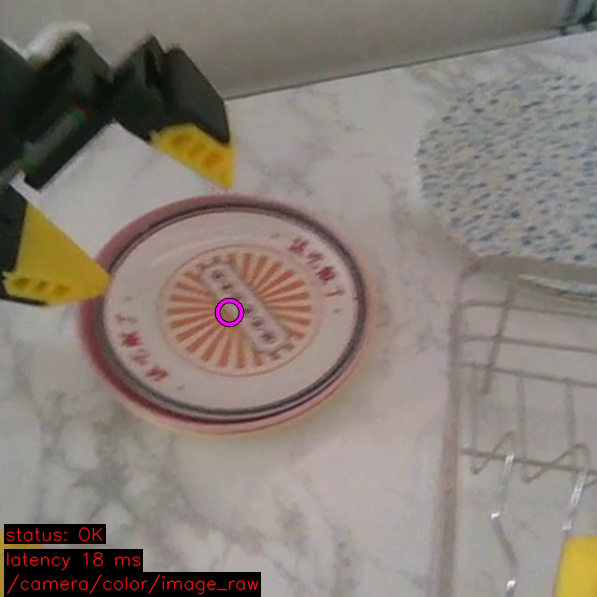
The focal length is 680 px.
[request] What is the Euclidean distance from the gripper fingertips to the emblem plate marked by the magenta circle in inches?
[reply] Roughly 15 inches
